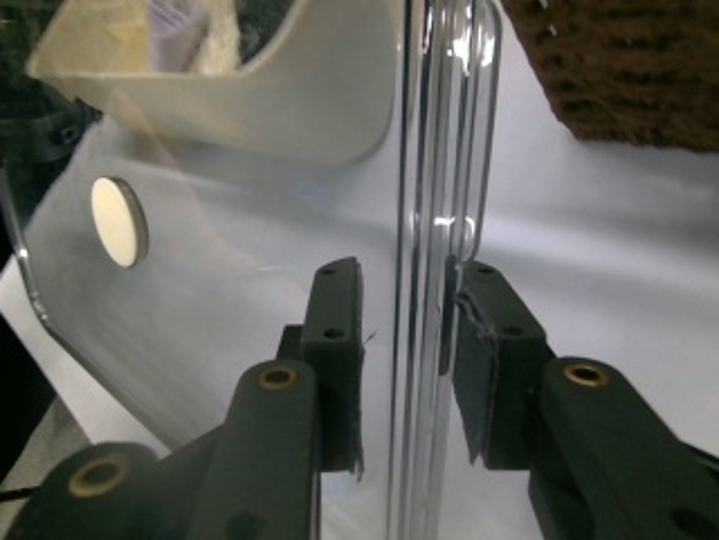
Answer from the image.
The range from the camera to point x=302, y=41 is 17.8 centimetres.
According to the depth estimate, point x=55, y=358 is 32.7 centimetres from the camera.
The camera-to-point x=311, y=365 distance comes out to 7.3 centimetres.
